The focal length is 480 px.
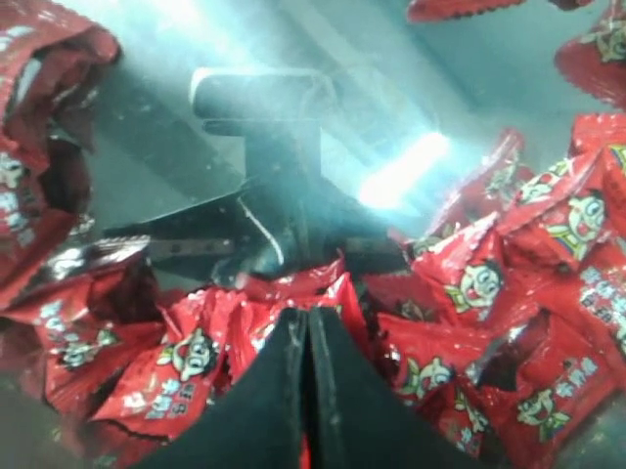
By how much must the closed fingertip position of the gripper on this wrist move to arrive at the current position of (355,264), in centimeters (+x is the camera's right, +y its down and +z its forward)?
(1.3, -1.8, 1.6)

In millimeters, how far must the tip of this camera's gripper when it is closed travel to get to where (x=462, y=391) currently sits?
43

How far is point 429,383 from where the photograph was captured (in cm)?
11.4

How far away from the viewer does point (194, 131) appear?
4.93 inches

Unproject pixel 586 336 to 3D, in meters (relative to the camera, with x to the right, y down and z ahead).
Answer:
(0.069, 0.031, 0.122)

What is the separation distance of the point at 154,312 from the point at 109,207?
0.030 meters

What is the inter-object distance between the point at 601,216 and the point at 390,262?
52 millimetres

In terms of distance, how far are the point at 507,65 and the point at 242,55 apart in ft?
0.223

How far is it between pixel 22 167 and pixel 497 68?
0.115m

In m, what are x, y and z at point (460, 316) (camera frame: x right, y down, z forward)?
(0.036, 0.025, 0.118)

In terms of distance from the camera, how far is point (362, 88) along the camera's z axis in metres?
0.125

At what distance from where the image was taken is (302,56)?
0.401 feet

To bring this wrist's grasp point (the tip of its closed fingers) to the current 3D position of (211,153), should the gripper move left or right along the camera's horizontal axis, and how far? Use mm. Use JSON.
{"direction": "left", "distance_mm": 26}

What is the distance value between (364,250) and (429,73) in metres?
0.050

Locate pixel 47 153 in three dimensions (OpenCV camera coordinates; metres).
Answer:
(-0.061, -0.014, 0.113)

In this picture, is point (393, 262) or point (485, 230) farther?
point (393, 262)

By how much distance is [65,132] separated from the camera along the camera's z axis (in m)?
0.121

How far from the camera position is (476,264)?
11.5 cm

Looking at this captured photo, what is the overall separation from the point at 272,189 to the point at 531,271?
0.069 m

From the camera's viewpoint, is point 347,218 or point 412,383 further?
point 347,218

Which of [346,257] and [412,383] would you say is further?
[346,257]

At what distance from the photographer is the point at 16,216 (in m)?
0.105

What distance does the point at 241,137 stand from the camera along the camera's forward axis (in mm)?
126

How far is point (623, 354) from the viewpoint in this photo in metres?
0.118
